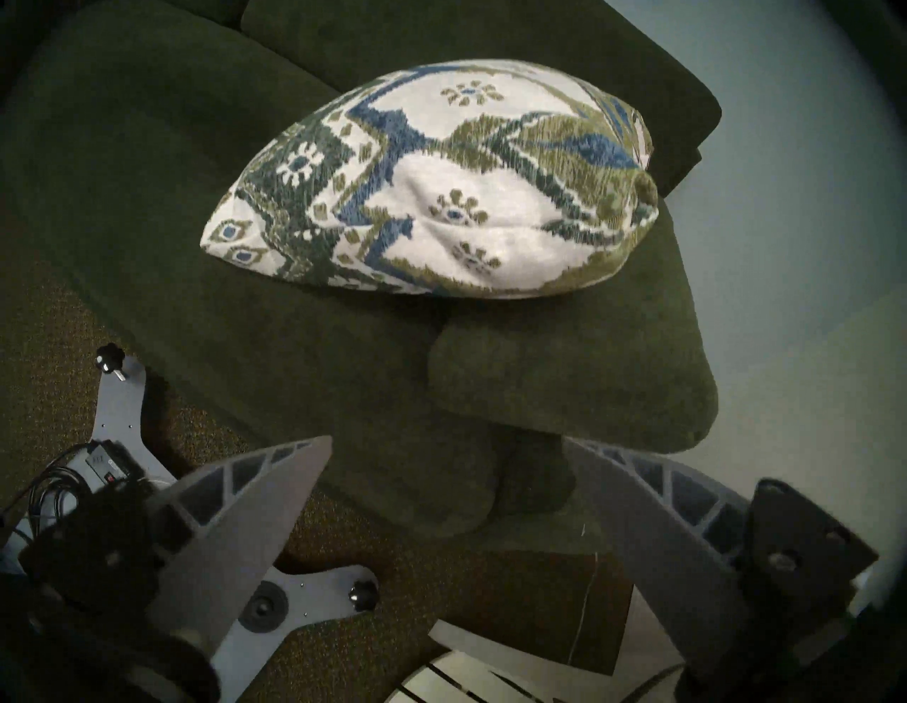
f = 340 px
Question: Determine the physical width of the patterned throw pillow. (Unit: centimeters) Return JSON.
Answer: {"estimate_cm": 17.6}

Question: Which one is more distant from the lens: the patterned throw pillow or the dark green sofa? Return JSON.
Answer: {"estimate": "dark green sofa"}

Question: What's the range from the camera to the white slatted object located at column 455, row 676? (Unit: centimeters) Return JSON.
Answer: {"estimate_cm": 64.1}

